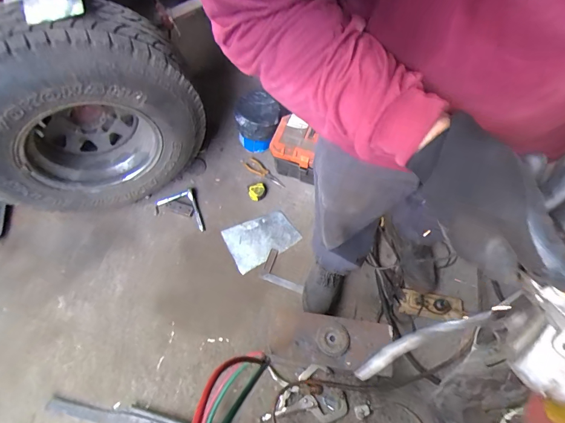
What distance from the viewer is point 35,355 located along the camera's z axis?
1.118m

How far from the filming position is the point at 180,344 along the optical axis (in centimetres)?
117.6

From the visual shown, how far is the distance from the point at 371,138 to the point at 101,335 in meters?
1.215

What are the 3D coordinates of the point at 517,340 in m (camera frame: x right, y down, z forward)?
(0.177, 0.097, 0.279)

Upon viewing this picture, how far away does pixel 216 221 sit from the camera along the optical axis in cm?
139.6

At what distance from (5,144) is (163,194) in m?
0.560

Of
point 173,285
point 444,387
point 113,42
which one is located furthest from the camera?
point 173,285

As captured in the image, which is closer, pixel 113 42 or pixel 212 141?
pixel 113 42

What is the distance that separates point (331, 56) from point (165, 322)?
3.704 ft

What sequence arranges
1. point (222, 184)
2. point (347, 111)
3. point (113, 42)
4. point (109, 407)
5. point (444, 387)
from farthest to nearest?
point (222, 184), point (109, 407), point (113, 42), point (444, 387), point (347, 111)

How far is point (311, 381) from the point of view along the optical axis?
3.688ft

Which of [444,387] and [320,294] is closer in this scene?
[444,387]

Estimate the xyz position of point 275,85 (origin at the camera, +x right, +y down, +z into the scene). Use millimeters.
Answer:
(-7, -126, 343)

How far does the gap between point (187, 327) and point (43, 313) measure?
501 millimetres

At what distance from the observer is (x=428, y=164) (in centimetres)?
27.0

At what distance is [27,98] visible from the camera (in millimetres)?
846

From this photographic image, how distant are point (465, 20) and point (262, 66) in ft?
0.564

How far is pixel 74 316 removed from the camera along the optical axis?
1.202 m

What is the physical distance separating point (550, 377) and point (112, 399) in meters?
1.188

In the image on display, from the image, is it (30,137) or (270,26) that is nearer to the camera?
(270,26)

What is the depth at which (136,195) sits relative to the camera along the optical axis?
4.446 feet

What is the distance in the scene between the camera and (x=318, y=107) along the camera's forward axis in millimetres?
330

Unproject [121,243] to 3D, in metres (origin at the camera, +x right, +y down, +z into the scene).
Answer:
(-0.617, 0.122, 1.323)
